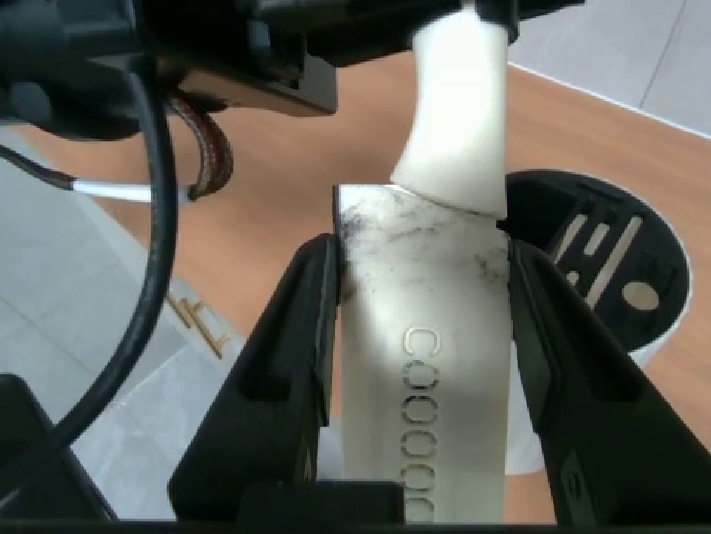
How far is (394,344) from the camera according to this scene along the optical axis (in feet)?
0.428

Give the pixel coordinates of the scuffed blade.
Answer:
[424,370]

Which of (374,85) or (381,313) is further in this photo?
(374,85)

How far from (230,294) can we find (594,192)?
0.395m

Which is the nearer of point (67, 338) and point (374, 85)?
point (374, 85)

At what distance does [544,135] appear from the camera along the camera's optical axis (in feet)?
2.202

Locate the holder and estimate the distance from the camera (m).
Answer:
(625,282), 0.279 m

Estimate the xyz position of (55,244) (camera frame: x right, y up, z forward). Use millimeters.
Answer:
(-568, 44, 956)

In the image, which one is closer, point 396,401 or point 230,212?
point 396,401

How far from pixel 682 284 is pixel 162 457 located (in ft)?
4.213

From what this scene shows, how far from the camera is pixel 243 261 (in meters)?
0.585

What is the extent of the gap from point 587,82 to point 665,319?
55.5 centimetres

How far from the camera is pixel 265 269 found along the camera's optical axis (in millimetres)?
575

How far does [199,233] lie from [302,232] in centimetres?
13.3

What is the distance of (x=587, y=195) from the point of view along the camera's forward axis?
0.309m

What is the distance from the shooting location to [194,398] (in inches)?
52.79

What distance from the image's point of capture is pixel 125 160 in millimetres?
723

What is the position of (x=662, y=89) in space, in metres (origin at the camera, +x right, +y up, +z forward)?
(0.417, 0.240, 0.627)

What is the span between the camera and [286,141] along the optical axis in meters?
0.728
